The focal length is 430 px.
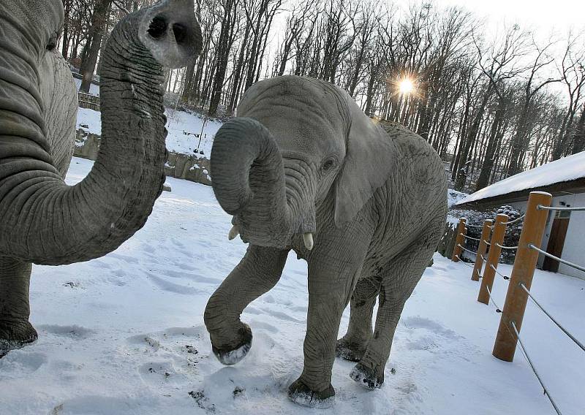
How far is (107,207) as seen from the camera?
1191 millimetres

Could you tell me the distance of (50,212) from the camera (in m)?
1.20

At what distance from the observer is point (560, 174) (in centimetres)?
1038

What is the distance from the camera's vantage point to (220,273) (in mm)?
5043

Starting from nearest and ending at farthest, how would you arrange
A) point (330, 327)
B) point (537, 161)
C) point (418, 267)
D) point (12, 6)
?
point (12, 6) < point (330, 327) < point (418, 267) < point (537, 161)

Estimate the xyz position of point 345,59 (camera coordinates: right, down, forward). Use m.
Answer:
(3.97, -11.09, 32.53)

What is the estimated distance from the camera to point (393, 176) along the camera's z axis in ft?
9.90

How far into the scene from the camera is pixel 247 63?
32.9m

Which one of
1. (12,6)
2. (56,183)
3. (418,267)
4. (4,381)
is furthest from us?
(418,267)

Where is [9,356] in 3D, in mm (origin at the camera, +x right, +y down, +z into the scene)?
(-1508, 798, 2318)

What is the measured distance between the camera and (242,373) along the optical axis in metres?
2.75

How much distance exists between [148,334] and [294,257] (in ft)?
13.9

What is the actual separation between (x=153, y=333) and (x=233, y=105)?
3091 centimetres

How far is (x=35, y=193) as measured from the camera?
48.3 inches

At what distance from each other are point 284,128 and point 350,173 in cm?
53

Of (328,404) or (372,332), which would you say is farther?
(372,332)

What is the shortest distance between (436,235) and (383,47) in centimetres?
2895

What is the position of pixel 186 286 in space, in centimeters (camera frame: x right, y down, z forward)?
(-103, 77, 424)

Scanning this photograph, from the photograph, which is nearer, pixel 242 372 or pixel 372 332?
pixel 242 372

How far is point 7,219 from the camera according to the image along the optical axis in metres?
1.21

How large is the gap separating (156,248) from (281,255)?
9.51 feet

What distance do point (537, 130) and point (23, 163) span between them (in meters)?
45.7

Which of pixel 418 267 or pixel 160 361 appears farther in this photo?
pixel 418 267
